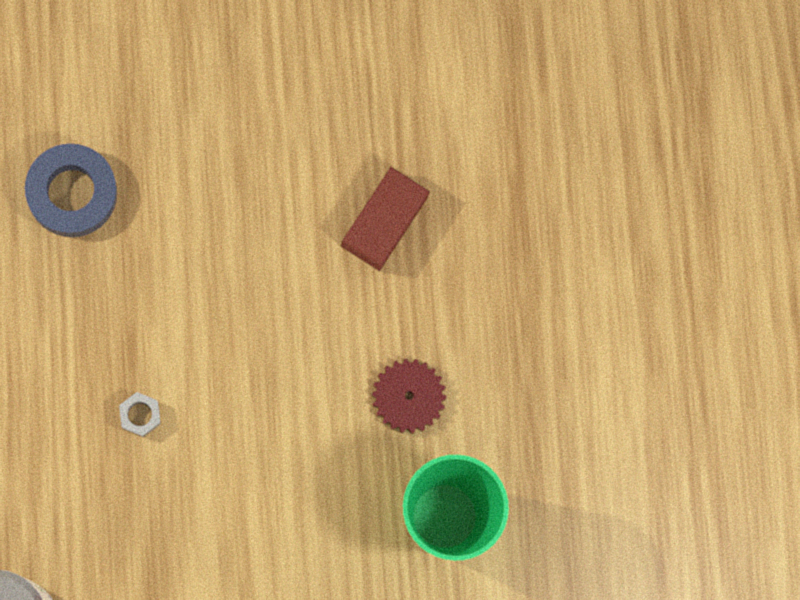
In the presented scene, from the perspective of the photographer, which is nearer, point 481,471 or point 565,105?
point 481,471

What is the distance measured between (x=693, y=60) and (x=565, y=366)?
235 mm

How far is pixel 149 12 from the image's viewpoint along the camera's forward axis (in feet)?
5.683

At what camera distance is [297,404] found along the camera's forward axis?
5.569 ft

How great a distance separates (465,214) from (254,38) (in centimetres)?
19.0

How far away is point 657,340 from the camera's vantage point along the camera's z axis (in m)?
1.720

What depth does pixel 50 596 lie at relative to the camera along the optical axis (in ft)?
5.452

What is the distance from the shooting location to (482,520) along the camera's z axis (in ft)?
5.460

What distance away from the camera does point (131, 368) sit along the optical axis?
1694mm

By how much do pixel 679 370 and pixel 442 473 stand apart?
0.189 meters

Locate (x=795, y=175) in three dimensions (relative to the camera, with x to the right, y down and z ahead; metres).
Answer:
(0.275, -0.087, 1.743)

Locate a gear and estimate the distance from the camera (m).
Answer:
[415, 385], 1.695 m

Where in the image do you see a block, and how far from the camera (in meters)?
(385,218), 1.694 meters

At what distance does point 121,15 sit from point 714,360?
472 mm

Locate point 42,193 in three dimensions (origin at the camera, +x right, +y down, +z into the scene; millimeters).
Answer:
(-241, -72, 1689)

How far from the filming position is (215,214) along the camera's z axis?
5.623 feet

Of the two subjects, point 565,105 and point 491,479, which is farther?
point 565,105

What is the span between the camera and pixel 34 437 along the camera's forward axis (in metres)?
1.683
